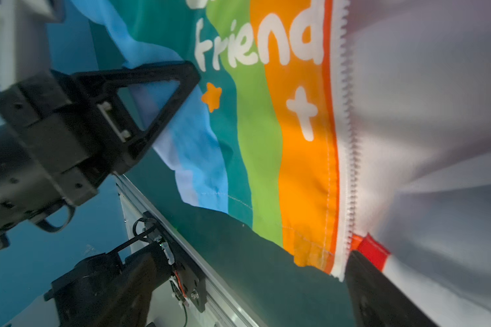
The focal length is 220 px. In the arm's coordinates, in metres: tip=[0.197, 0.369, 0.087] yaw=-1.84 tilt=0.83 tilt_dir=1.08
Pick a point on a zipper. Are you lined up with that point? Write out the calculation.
Zipper: pixel (348, 162)
Spot straight below the gripper: (319, 201)
Gap right in the picture ≈ 0.015 m
Gap up in the picture ≈ 0.029 m
Picture right, in the arm's axes = (cos(yaw), sin(yaw)) = (cos(-1.84), sin(-1.84)) = (-0.266, -0.964)
Picture up, in the arm's axes = (-sin(yaw), cos(yaw)) = (0.964, -0.266)
Move = gap right × picture right + gap up × picture up = 0.015 × (-0.266, -0.964) + 0.029 × (0.964, -0.266) = (0.024, -0.022) m
Goal = tip + move = (0.197, 0.369) + (0.024, -0.022) = (0.221, 0.347) m
Distance to move = √(0.024² + (-0.022)²) = 0.033 m
Lined up (within 0.02 m)? 0.033 ≥ 0.02, so no
